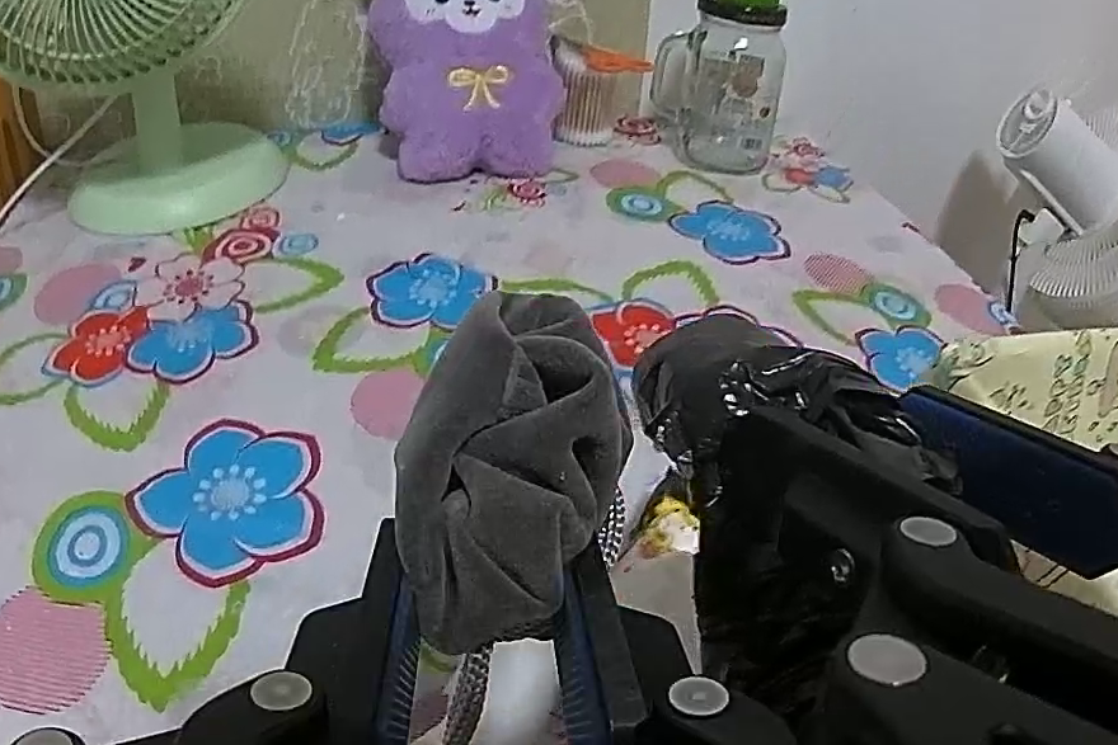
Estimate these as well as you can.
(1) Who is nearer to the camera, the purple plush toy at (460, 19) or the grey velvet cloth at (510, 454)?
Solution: Pretty sure it's the grey velvet cloth.
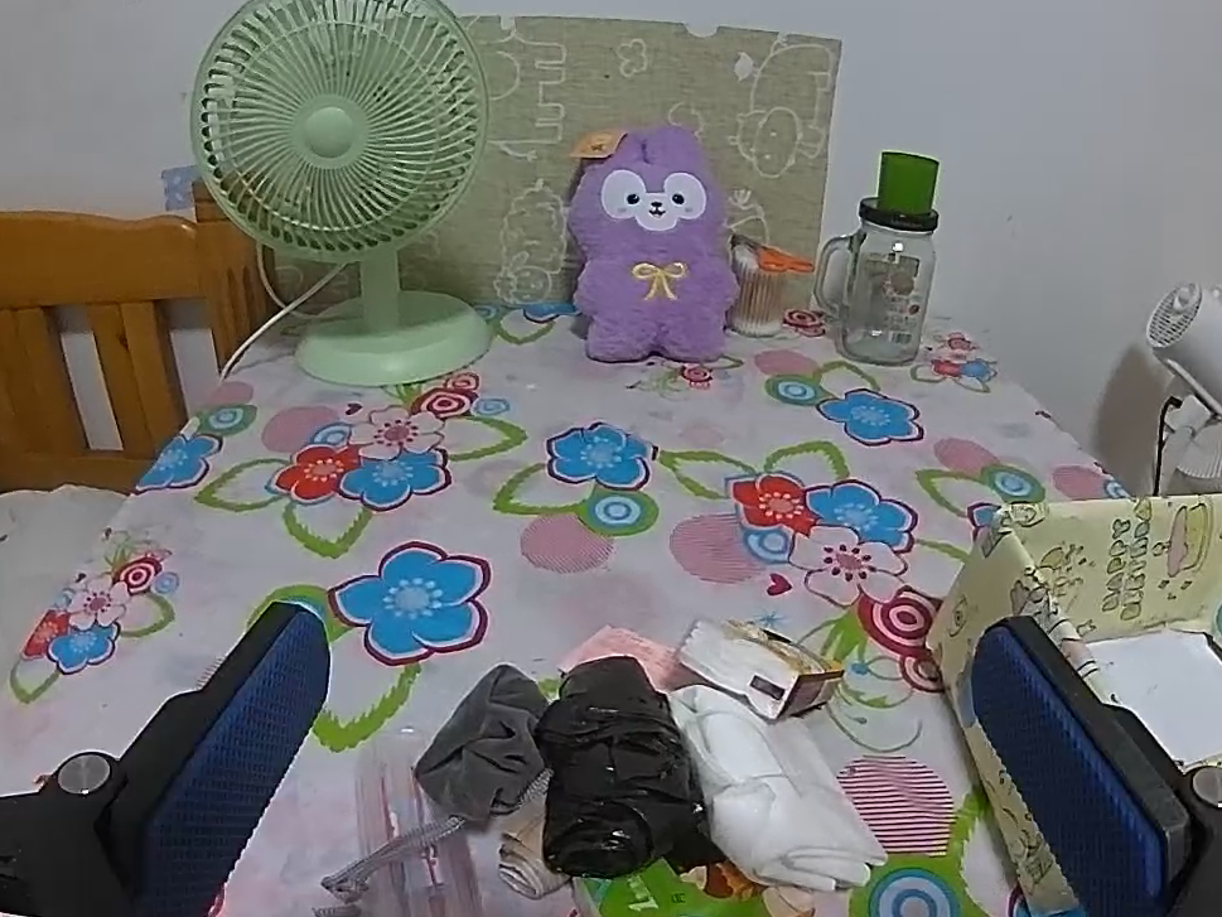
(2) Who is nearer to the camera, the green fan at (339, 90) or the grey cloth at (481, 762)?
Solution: Pretty sure it's the grey cloth.
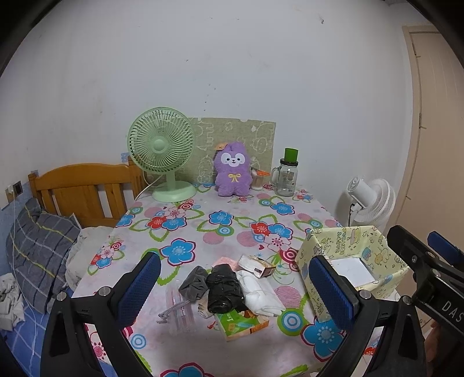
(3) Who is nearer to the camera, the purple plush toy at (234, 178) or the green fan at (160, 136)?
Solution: Pretty sure it's the green fan.
